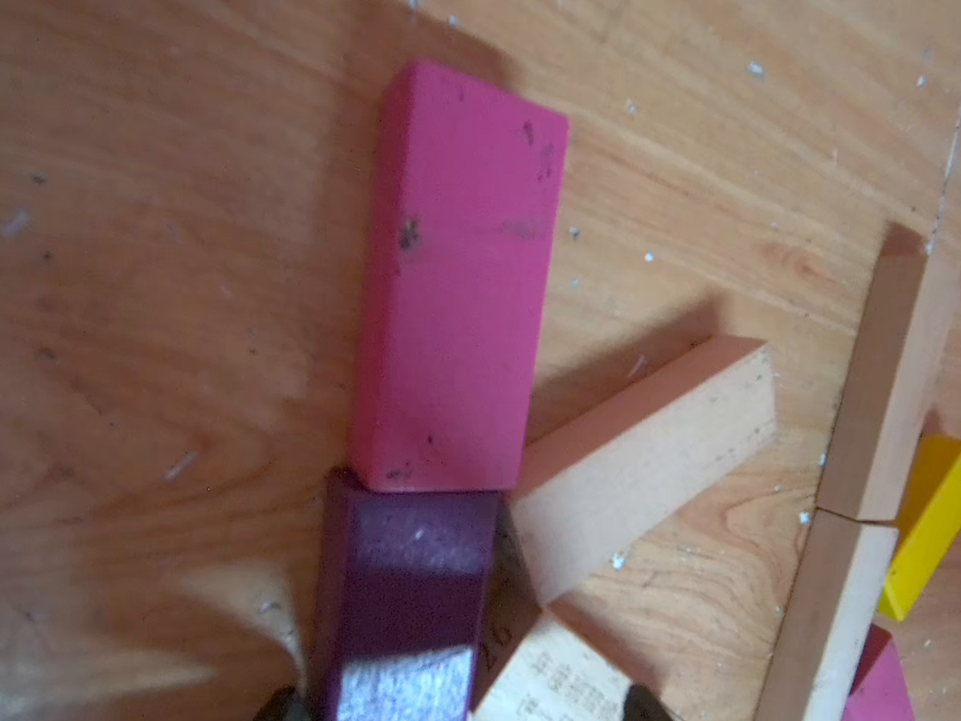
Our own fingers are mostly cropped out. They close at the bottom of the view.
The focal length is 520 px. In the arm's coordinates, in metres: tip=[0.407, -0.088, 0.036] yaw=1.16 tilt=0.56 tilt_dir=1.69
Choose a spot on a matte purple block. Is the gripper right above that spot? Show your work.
Matte purple block: pixel (400, 615)
Where the gripper would land: (453, 698)
Gap right in the picture ≈ -0.010 m
Gap up in the picture ≈ 0.018 m
Picture right, in the arm's axes = (cos(yaw), sin(yaw)) = (cos(1.16), sin(1.16)) = (0.399, 0.917)
Picture up, in the arm's axes = (-sin(yaw), cos(yaw)) = (-0.917, 0.399)
Move = gap right · picture right + gap up · picture up = -0.010 · (0.399, 0.917) + 0.018 · (-0.917, 0.399) = (-0.020, -0.002) m
Goal = tip + move = (0.407, -0.088) + (-0.020, -0.002) = (0.387, -0.090) m
Distance to move = √((-0.020)² + (-0.002)²) = 0.02010 m
Lined up (within 0.02 m)? 0.02010 ≥ 0.02, so no
